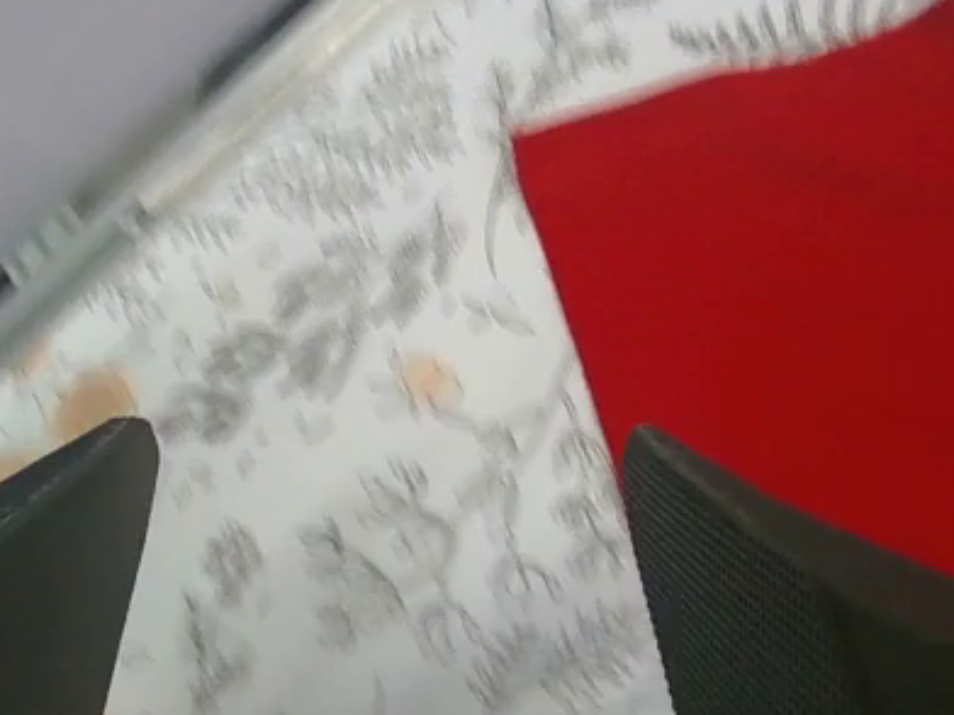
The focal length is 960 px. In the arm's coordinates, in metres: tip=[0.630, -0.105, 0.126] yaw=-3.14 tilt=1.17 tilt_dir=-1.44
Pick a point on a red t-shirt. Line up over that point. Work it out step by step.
Red t-shirt: at (896, 271)
Going straight down, the gripper lands at: (503, 503)
Offset right in the image: about 0.098 m
Offset up in the image: about 0.052 m
Image right, in the arm's axes = (cos(yaw), sin(yaw)) = (cos(-3.14), sin(-3.14)) = (-1.000, -0.002)
Image up, in the arm's axes = (-sin(yaw), cos(yaw)) = (0.002, -1.000)
Move = offset right * image right + offset up * image up = 0.098 * (-1.000, -0.002) + 0.052 * (0.002, -1.000) = (-0.098, -0.052) m
Goal = tip + move = (0.630, -0.105) + (-0.098, -0.052) = (0.532, -0.157) m
Distance to move = sqrt((-0.098)^2 + (-0.052)^2) = 0.111 m
Lined up to begin with (within 0.02 m)? 0.111 >= 0.02, so no
